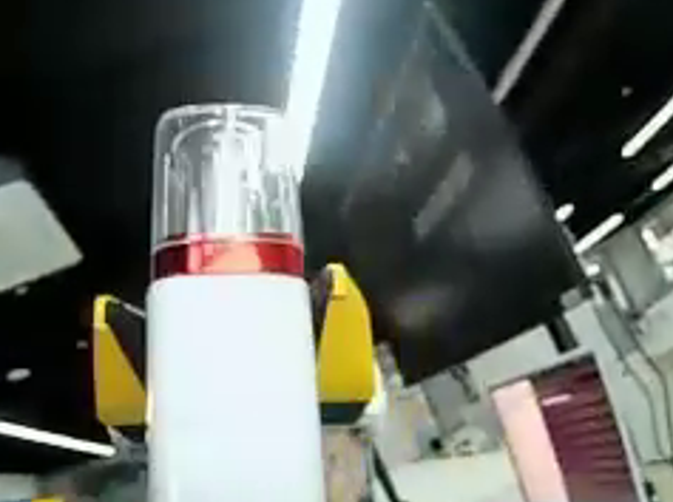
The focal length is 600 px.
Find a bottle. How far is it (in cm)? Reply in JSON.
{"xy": [234, 395], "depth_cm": 12.1}
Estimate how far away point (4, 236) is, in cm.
272.9
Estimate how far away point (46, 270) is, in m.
3.212
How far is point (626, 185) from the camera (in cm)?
529.8
